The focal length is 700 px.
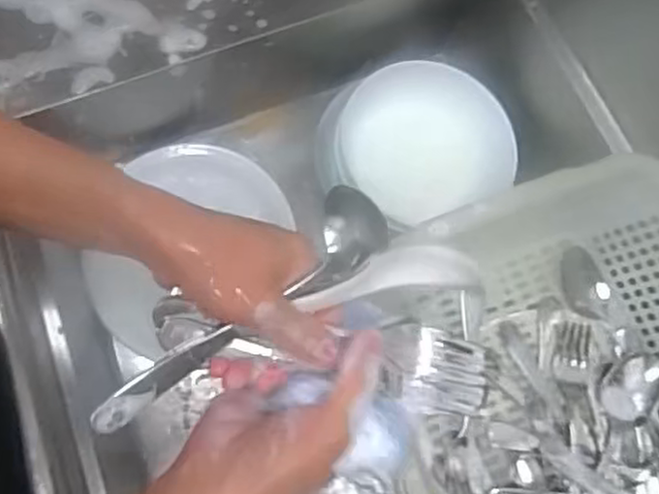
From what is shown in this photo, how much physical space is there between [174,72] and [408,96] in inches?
11.38

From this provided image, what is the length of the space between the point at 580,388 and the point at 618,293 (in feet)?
0.31

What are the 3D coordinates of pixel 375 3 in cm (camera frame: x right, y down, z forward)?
(4.3, -23.9, 66.0)

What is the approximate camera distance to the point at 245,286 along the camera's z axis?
0.40 m

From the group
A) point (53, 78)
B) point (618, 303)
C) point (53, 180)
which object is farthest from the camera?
point (618, 303)

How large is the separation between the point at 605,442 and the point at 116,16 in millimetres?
585

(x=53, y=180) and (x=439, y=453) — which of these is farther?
(x=439, y=453)

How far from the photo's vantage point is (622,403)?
2.259 ft

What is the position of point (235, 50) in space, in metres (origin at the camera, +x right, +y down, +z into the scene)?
(-0.094, -0.193, 0.654)

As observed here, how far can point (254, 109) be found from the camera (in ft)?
2.77

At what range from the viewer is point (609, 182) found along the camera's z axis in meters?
0.62

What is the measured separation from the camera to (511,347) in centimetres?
68.5

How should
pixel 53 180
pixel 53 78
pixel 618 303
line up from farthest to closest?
1. pixel 618 303
2. pixel 53 78
3. pixel 53 180

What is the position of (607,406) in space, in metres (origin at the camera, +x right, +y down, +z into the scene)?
(0.237, 0.130, 0.691)

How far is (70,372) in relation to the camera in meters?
0.59

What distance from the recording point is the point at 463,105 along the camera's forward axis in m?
0.80

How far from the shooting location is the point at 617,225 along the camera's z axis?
2.225ft

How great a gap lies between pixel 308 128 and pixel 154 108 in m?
0.21

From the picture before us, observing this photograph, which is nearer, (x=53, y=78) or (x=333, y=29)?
(x=53, y=78)

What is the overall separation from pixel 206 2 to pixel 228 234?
34.6 cm

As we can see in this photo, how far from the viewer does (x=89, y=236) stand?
1.295 ft

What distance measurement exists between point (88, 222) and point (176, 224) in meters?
0.05
